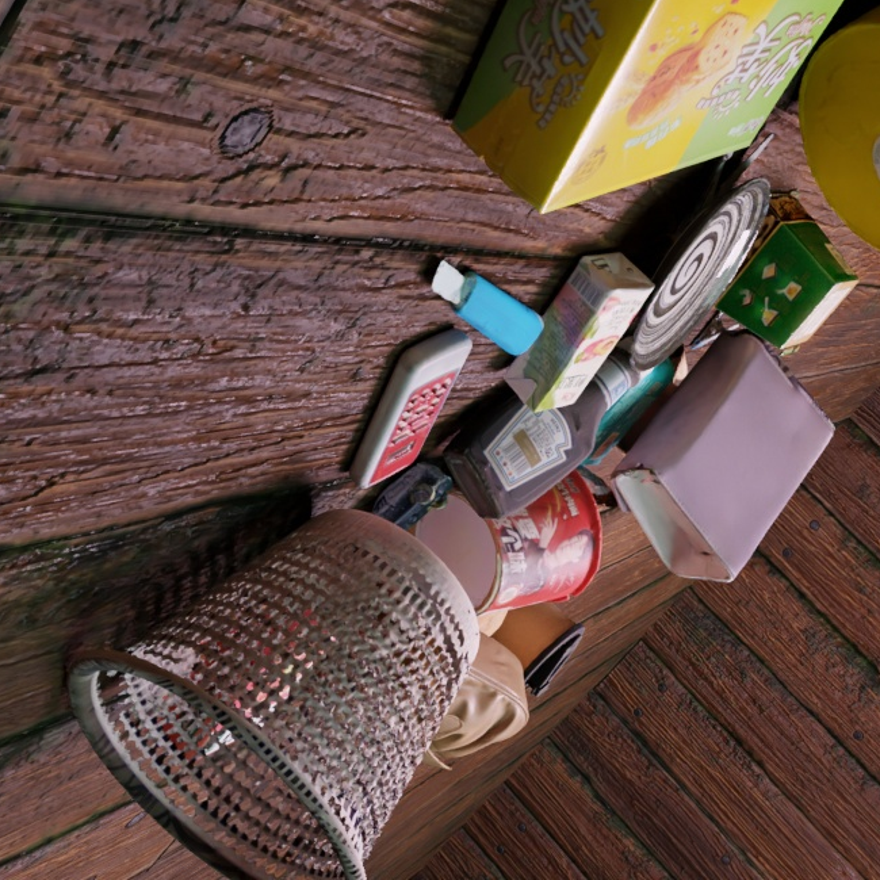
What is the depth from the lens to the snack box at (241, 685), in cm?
94.6
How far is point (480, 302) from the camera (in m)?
0.779
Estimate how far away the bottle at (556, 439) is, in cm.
98.2
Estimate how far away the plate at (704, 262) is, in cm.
96.9
